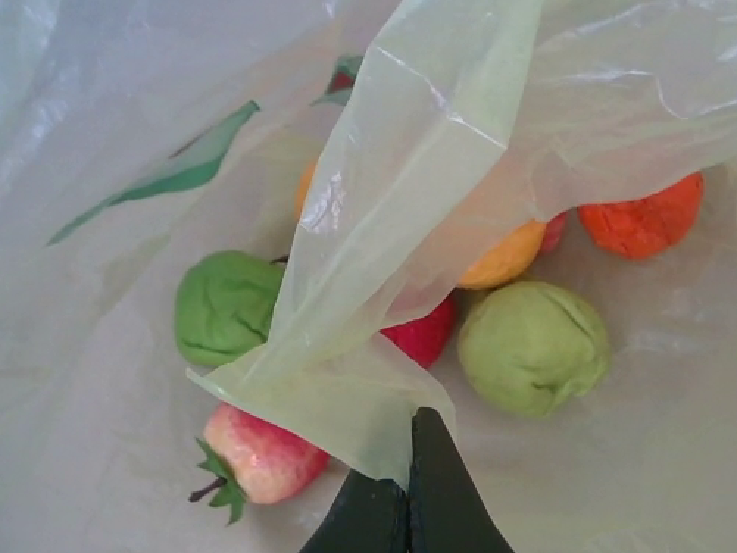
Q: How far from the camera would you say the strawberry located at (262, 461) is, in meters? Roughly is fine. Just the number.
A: 0.27
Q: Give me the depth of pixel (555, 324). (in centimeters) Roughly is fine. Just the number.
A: 24
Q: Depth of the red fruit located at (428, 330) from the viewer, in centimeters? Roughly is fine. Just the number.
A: 27
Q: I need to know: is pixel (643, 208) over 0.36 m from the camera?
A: no
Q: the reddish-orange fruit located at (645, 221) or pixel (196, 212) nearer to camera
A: reddish-orange fruit located at (645, 221)
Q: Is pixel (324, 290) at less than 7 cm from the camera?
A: no
